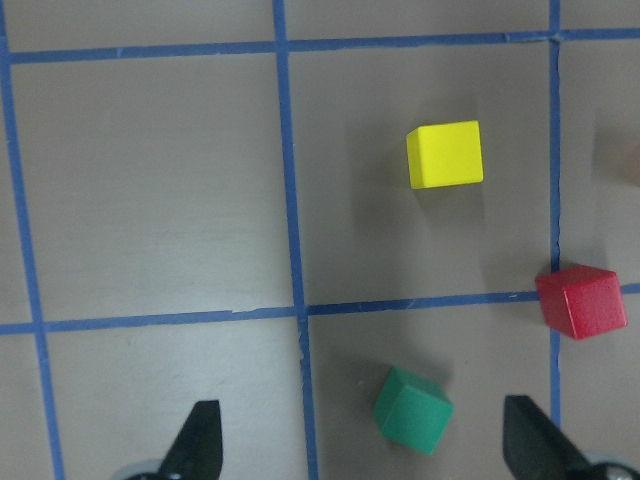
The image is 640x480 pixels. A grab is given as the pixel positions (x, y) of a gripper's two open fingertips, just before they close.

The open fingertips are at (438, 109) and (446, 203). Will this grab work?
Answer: Yes

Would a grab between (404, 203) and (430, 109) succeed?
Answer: Yes

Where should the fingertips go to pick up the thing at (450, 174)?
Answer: [[406, 125], [469, 189]]

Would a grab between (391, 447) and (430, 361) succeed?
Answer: Yes

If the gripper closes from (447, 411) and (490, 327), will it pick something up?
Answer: No

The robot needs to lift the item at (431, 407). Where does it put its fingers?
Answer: [[376, 429], [444, 380]]

